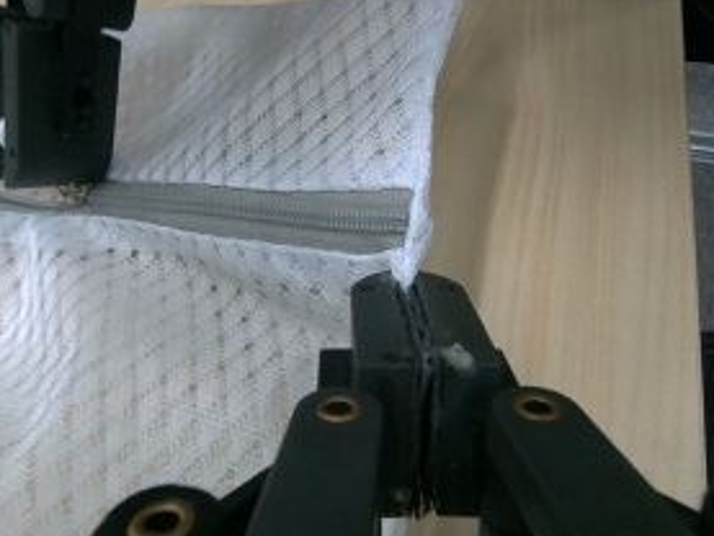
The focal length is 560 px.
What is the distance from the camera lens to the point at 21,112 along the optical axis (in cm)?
13.9

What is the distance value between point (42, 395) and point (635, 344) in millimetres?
140

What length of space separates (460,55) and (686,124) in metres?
0.08

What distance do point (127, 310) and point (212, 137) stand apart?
0.198 feet

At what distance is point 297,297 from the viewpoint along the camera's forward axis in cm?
12.8

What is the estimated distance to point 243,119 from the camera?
17.1 cm

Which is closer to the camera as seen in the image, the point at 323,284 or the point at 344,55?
the point at 323,284

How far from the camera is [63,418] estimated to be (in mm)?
126

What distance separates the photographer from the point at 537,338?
133 mm

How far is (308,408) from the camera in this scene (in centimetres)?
6.9

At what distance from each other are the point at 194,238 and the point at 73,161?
0.04 m

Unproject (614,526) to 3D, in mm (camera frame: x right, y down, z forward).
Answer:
(23, 23, 50)

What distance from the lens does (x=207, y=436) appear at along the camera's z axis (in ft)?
0.40

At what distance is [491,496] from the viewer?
0.07 m

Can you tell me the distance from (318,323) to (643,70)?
15.0 cm

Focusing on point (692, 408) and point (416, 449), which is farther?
point (692, 408)

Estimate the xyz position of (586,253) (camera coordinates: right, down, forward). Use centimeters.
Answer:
(6.1, -0.4, 14.7)

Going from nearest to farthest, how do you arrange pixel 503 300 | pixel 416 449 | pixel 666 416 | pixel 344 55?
pixel 416 449 → pixel 666 416 → pixel 503 300 → pixel 344 55

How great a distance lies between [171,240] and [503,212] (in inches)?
3.60

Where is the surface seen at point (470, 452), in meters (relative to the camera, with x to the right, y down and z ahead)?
(0.016, 0.025, 0.076)

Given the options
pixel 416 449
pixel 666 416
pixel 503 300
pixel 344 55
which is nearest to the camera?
pixel 416 449

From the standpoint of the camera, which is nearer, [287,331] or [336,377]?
[336,377]

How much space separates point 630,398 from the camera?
0.12 m
